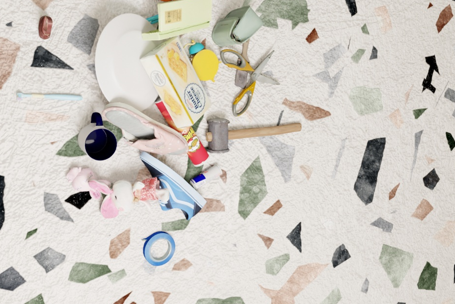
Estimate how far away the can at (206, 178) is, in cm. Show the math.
Opposite edges: (192, 186), (220, 168)
Physical span parallel to the image plane ≈ 9.4 cm
Apparent span = √((220 − 192)² + (186 − 168)²) = 33 px
Focal length ≈ 450 px
Depth = focal length × physical span / apparent span = 450 × 9.4 / 33 = 128.2 cm
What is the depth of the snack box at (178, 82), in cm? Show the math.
Opposite edges: (157, 46), (197, 120)
Physical span parallel to the image plane ≈ 21.6 cm
Apparent span = √((197 − 157)² + (120 − 46)²) = 84 px
Depth = focal length × physical span / apparent span = 450 × 21.6 / 84 = 115.7 cm
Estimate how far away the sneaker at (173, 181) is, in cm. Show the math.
Opposite edges: (139, 155), (201, 209)
Physical span parallel to the image plane ≈ 21.9 cm
Apparent span = √((201 − 139)² + (209 − 155)²) = 82 px
Depth = focal length × physical span / apparent span = 450 × 21.9 / 82 = 120.2 cm
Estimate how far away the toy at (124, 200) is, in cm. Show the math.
Opposite edges: (89, 181), (169, 198)
Physical span parallel to the image plane ≈ 20.8 cm
Apparent span = √((169 − 89)² + (198 − 181)²) = 82 px
Depth = focal length × physical span / apparent span = 450 × 20.8 / 82 = 114.1 cm
